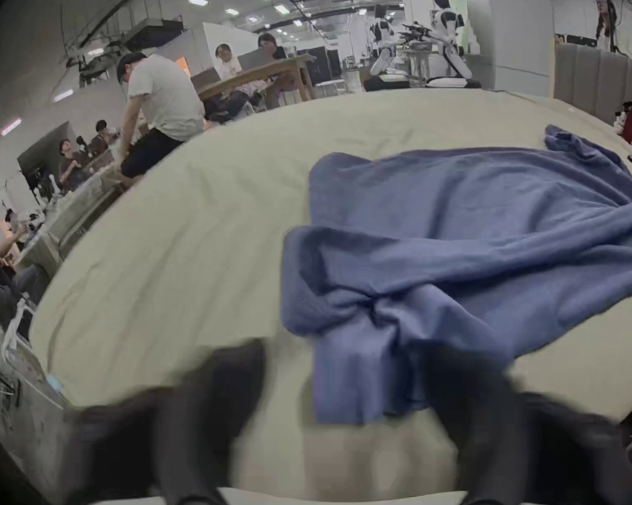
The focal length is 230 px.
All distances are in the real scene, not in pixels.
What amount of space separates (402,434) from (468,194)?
8.69 inches

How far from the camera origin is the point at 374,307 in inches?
6.08

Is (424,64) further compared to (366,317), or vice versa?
(424,64)

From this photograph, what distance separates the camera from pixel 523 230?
0.146 m

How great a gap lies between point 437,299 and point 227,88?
2052 millimetres

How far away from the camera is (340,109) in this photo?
0.613m

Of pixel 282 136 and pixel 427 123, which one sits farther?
pixel 282 136

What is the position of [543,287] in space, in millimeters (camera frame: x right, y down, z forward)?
(185, 32, 128)

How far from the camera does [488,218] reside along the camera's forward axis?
172mm

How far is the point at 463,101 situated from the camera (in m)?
0.514

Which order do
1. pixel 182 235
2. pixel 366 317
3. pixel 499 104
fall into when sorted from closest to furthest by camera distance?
1. pixel 366 317
2. pixel 182 235
3. pixel 499 104

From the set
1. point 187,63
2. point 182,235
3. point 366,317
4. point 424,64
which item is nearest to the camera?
point 366,317

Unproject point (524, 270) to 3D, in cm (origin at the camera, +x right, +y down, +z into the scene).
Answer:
(17.5, 1.8, 14.4)

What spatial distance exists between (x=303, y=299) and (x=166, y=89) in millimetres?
1573

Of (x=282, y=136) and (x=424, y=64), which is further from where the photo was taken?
(x=424, y=64)

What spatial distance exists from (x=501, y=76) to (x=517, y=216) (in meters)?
3.362

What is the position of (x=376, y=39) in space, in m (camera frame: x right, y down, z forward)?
(0.783, -3.148, 2.408)

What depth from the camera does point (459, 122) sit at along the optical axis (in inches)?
14.59

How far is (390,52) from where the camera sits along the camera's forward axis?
2.482 m

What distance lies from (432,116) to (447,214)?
0.381 m

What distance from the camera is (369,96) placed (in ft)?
2.390

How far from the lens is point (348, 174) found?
0.263 m

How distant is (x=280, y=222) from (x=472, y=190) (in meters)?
0.210
